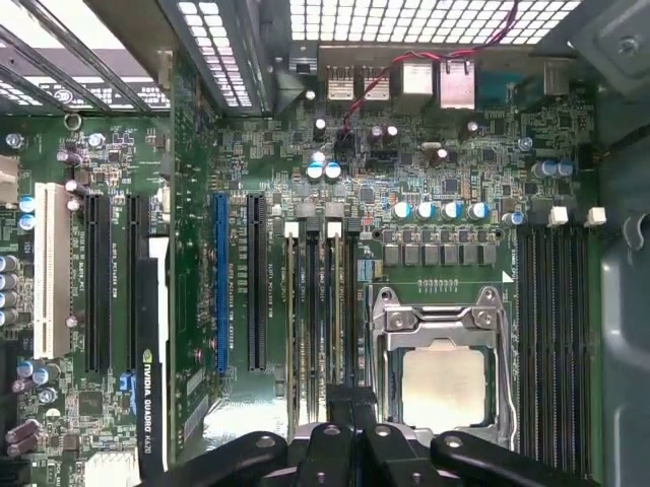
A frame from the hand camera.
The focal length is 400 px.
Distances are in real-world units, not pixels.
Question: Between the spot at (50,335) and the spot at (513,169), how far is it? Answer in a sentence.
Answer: In the real scene, the spot at (513,169) and the spot at (50,335) are separated by 9.9 inches, point to point.

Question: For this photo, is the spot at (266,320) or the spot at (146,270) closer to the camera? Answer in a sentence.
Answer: Between the spot at (266,320) and the spot at (146,270), the one more in the foreground is the spot at (146,270).

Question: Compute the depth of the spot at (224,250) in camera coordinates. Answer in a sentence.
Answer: The distance from the camera to the spot at (224,250) is 8.2 inches.

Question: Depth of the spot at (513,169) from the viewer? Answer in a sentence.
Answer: From where the picture was taken, the spot at (513,169) is about 8.6 inches away.

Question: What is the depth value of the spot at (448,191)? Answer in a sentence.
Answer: The spot at (448,191) appears at a camera distance of 8.5 inches.

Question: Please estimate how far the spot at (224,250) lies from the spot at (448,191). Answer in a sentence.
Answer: The direct distance between the spot at (224,250) and the spot at (448,191) works out to 4.8 inches.

